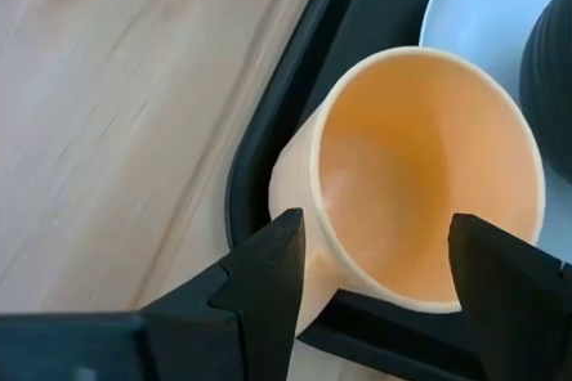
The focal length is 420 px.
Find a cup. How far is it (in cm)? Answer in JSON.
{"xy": [411, 152], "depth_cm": 20.1}
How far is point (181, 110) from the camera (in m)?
0.203
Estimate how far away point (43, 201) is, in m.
0.176
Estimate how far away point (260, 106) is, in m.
0.198
